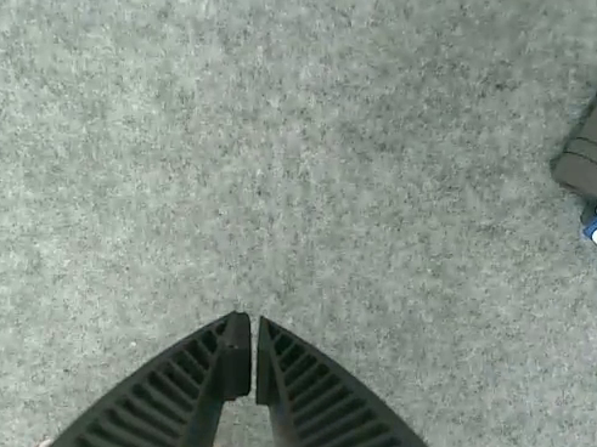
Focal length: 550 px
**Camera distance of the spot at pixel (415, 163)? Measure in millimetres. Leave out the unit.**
241

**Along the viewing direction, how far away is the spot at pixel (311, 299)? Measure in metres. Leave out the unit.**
0.246

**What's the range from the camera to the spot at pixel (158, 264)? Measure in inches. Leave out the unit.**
9.4

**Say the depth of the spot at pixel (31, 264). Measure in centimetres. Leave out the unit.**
23.8

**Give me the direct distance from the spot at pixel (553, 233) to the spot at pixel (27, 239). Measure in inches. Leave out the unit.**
9.2

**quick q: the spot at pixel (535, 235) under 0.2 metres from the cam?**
No.

